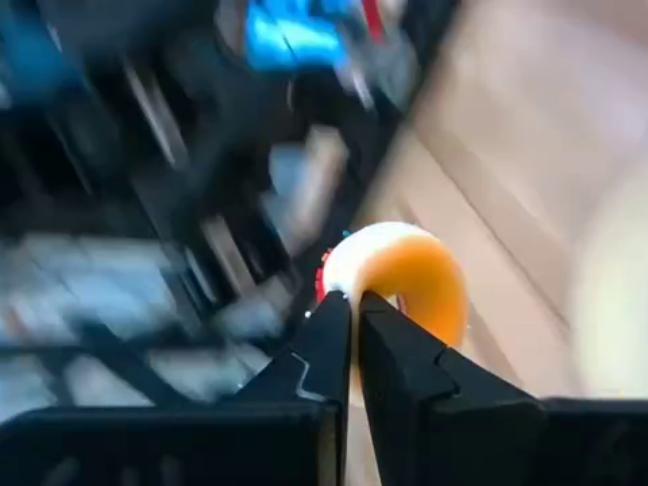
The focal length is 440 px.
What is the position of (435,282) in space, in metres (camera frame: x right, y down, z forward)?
(0.029, 0.010, 0.115)

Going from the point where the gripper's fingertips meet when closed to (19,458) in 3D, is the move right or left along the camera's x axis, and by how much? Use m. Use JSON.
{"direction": "left", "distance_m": 0.033}

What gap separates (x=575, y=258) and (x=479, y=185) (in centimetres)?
10.3

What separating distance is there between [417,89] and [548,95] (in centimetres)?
15.2

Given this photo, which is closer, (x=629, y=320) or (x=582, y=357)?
(x=629, y=320)

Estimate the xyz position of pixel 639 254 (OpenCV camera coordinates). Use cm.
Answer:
(16.9, 0.6, 23.6)

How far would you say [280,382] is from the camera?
0.209 ft

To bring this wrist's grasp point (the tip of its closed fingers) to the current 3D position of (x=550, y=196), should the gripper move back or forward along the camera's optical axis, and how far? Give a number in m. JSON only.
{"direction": "forward", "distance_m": 0.190}

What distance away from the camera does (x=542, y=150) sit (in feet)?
1.00

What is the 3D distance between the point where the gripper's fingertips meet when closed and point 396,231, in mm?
24

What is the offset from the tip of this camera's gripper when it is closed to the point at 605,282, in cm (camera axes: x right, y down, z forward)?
(14.8, 0.4, 13.6)

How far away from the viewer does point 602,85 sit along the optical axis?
0.878 ft

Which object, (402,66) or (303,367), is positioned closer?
(303,367)

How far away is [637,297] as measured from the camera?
238mm

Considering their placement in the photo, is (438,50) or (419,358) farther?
(438,50)

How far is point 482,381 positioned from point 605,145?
262 mm

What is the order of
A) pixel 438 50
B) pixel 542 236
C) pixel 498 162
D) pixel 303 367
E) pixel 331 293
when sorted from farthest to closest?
pixel 438 50, pixel 498 162, pixel 542 236, pixel 331 293, pixel 303 367

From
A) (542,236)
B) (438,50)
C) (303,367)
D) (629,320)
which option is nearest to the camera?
(303,367)

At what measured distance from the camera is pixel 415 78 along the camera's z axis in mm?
427

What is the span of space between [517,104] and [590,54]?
0.06 metres

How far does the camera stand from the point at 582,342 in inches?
10.74

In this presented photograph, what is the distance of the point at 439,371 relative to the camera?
6.6 centimetres

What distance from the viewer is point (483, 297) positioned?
0.35 metres

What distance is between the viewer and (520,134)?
0.32 m

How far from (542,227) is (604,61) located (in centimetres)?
10.9

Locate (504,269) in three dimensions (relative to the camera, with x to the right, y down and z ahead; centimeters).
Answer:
(13.6, 2.0, 33.3)

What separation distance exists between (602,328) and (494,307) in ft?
0.32
